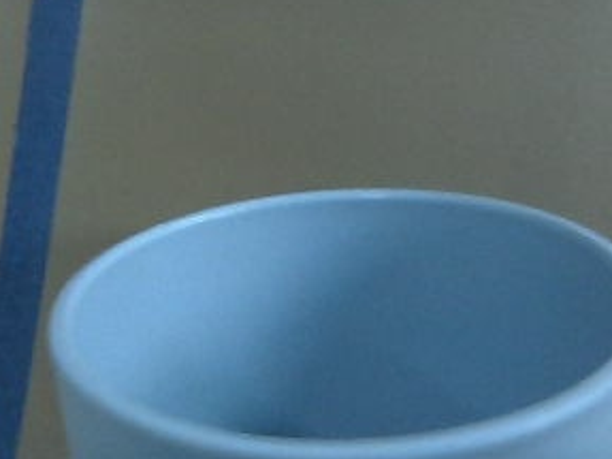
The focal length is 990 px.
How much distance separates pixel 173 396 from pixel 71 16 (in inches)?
3.24

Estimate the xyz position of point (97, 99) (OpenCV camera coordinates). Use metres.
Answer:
(-0.043, -0.026, 0.199)

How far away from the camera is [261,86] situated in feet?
0.666

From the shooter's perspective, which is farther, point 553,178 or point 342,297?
point 553,178

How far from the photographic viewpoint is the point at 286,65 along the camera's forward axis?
0.667 feet

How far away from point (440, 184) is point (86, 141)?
0.244 ft

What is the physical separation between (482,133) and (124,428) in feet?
0.382

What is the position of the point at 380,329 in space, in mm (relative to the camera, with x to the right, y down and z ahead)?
(13, 17, 172)

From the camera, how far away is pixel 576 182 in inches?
8.44

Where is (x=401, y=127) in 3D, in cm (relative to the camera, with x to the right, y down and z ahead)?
(2.0, -2.2, 20.8)

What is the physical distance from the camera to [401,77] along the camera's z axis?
20.7 centimetres

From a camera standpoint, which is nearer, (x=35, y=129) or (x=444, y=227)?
(x=444, y=227)

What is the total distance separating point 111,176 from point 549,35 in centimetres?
9.6

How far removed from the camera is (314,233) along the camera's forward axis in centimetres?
17.5

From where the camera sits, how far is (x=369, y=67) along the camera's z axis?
20.6 centimetres

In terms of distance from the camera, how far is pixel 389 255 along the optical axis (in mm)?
173

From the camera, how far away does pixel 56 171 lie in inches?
7.87

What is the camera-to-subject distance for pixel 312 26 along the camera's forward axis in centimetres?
20.3

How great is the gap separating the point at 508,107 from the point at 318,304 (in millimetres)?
68

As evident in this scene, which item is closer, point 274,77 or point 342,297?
point 342,297

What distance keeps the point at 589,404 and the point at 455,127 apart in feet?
0.314
